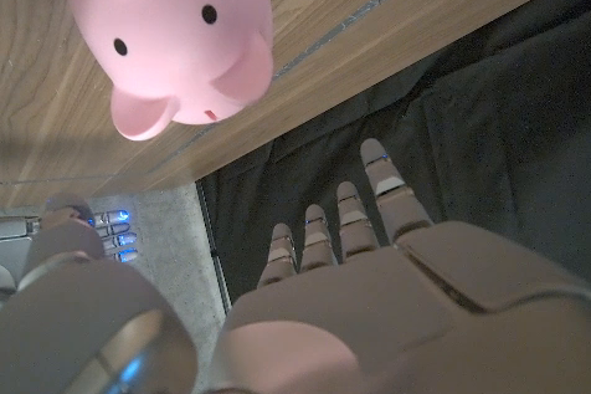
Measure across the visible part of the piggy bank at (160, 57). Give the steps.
Actual size: about 9.4 cm
Edges: (94, 57), (271, 57)
Size in the image = 271 - 94 = 177 px
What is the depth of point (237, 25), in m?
0.14
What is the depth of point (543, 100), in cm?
42.1
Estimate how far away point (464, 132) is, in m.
0.49
